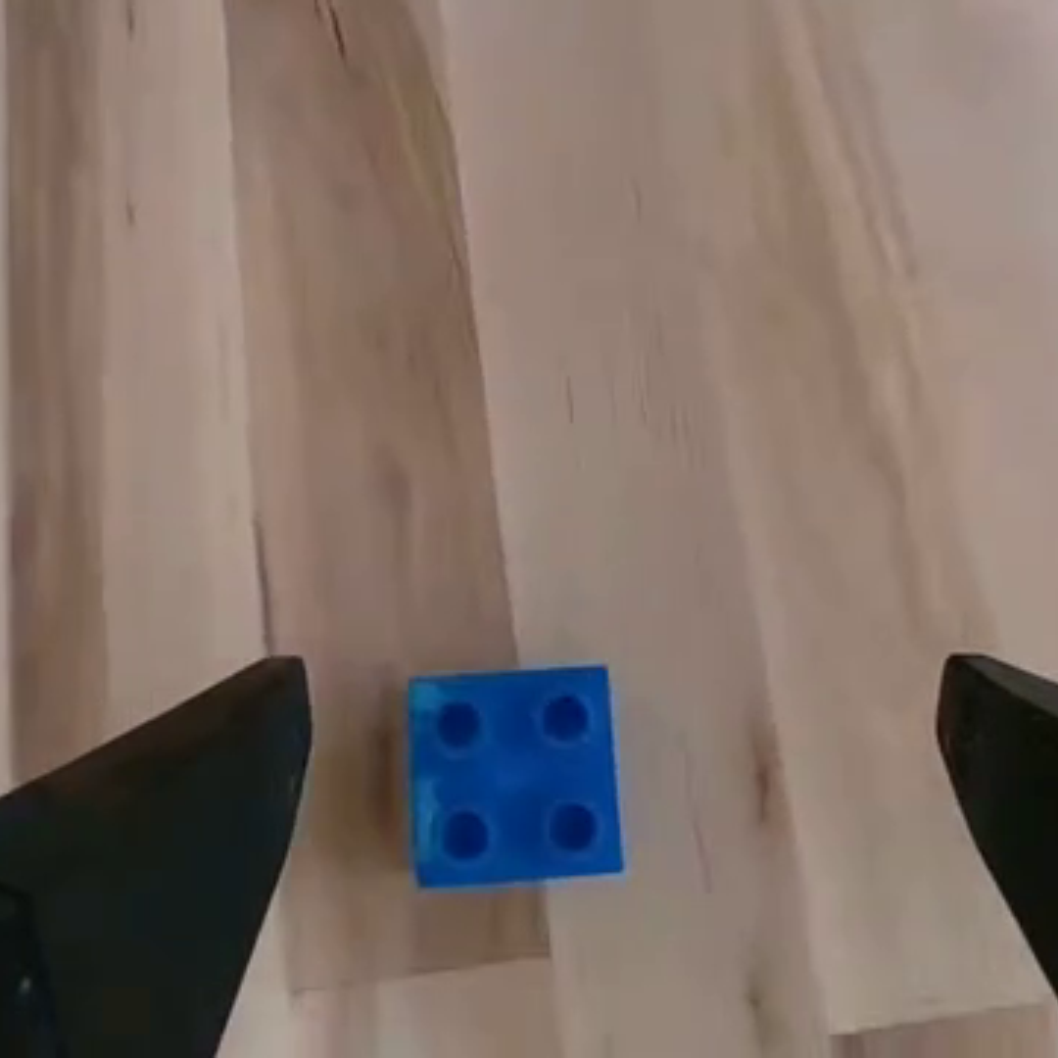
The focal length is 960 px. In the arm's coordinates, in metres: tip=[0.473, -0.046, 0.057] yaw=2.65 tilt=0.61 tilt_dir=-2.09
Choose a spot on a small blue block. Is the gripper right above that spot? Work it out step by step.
Small blue block: at (512, 771)
Spot straight below the gripper: (611, 715)
Gap right in the picture ~ -0.015 m
Gap up in the picture ~ -0.009 m
Picture right, in the arm's axes = (cos(yaw), sin(yaw)) = (cos(2.65), sin(2.65)) = (-0.882, 0.472)
Picture up, in the arm's axes = (-sin(yaw), cos(yaw)) = (-0.472, -0.882)
Move = gap right * picture right + gap up * picture up = -0.015 * (-0.882, 0.472) + (-0.009) * (-0.472, -0.882) = (0.017, 0.001) m
Goal = tip + move = (0.473, -0.046) + (0.017, 0.001) = (0.490, -0.045) m
Length of the move = sqrt(0.017**2 + 0.001**2) = 0.017 m
Lined up (within 0.02 m)? 0.017 < 0.02, so yes
